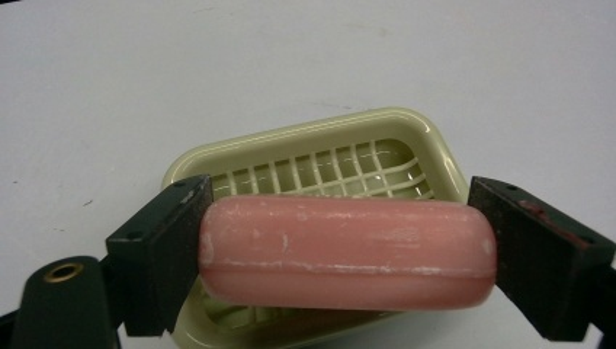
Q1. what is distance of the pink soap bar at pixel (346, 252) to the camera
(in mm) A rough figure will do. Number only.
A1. 75

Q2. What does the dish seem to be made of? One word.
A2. Plastic

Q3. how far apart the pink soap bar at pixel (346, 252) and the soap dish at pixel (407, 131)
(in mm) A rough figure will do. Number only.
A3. 88

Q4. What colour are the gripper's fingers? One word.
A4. Black

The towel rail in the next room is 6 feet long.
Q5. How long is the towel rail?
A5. The towel rail is 6 feet long.

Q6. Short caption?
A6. Gripper holding soap above a dish

